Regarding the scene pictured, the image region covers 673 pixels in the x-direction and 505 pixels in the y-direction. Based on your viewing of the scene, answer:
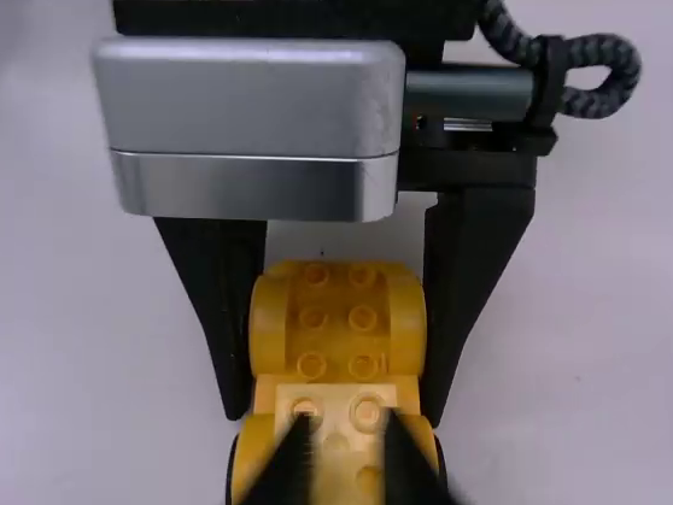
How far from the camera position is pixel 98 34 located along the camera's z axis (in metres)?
0.28

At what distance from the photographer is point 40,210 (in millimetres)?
207

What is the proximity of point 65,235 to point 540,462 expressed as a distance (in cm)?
20.2

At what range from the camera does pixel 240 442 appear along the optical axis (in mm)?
126

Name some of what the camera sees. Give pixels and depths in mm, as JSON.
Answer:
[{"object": "yellow plastic car chassis", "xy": [337, 345], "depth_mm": 138}, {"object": "rounded wheel arches", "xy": [408, 317], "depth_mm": 136}]

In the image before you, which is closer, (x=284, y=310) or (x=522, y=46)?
(x=522, y=46)

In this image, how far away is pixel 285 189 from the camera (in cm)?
8.2

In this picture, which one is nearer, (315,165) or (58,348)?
(315,165)

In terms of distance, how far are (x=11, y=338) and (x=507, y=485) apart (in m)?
0.18

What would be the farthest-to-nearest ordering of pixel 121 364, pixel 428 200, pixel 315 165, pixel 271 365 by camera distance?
1. pixel 428 200
2. pixel 121 364
3. pixel 271 365
4. pixel 315 165

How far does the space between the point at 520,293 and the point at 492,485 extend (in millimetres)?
72

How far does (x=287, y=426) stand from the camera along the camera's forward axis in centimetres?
12.1

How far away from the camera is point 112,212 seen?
0.676 feet

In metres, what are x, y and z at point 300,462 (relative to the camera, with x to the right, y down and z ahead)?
(-0.005, 0.032, 0.071)

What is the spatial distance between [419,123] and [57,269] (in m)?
0.16

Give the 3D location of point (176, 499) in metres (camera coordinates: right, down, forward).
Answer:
(-0.050, 0.077, 0.146)

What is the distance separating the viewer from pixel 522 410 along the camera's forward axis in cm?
15.9

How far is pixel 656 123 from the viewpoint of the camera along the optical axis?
0.769 ft
